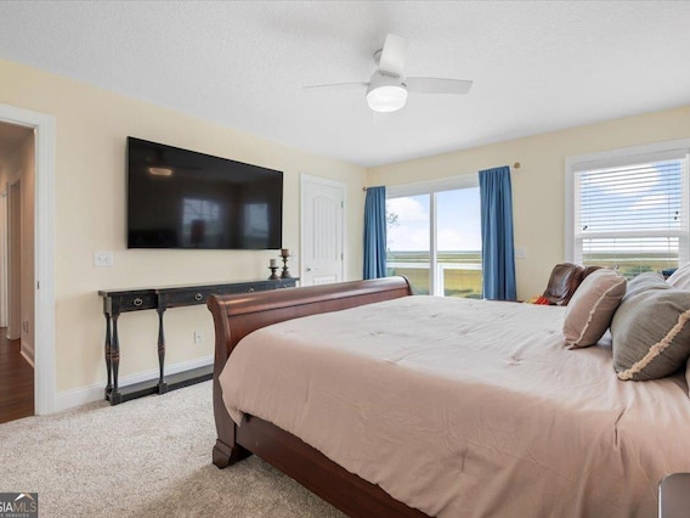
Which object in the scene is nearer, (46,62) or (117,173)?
(46,62)

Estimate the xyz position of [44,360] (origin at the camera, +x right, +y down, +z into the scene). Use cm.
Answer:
(-226, 76, 269)

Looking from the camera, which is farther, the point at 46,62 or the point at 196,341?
the point at 196,341

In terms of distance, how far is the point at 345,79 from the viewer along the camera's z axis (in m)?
2.78

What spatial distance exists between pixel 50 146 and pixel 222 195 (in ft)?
4.59

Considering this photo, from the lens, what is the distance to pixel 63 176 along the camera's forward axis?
109 inches

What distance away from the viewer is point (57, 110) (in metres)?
2.76

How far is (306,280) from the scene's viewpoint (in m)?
4.80

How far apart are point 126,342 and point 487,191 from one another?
4.21 metres

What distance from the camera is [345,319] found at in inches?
81.2

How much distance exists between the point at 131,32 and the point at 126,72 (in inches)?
23.0

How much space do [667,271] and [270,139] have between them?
166 inches

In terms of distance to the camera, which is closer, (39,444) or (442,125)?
(39,444)

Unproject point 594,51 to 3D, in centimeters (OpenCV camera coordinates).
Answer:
(169, -140, 235)

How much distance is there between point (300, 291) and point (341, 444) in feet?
3.64

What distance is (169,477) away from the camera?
1847mm

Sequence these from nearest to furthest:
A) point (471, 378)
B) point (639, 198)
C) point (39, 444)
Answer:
point (471, 378), point (39, 444), point (639, 198)

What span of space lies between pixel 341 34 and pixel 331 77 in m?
0.54

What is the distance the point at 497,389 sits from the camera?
1.05m

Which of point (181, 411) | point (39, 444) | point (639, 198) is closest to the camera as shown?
point (39, 444)

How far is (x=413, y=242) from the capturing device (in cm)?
534

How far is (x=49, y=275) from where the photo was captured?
2.70 m

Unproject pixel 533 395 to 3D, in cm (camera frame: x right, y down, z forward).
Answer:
(54, 39, 100)
